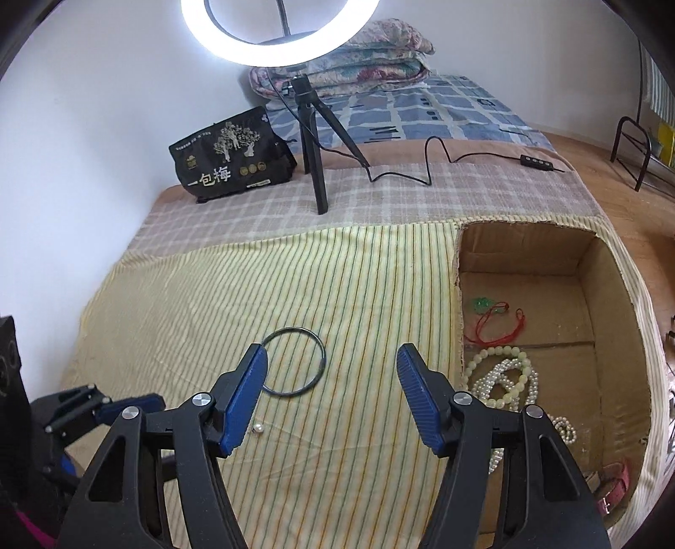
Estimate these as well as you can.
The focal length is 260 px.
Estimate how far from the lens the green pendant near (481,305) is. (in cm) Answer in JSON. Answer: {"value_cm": 20.4}
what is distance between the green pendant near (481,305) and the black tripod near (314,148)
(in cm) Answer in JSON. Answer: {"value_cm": 28.4}
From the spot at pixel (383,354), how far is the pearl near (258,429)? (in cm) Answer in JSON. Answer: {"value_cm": 12.6}
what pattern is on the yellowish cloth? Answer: thin stripes
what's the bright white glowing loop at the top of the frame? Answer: It's a ring light on a stand.
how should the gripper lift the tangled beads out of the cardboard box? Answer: gently and slowly, without yanking
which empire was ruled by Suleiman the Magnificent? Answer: the Ottoman Empire
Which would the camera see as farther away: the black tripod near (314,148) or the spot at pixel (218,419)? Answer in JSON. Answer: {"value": "black tripod near (314,148)"}
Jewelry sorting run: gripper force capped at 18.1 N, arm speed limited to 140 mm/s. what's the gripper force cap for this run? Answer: 18.1 N
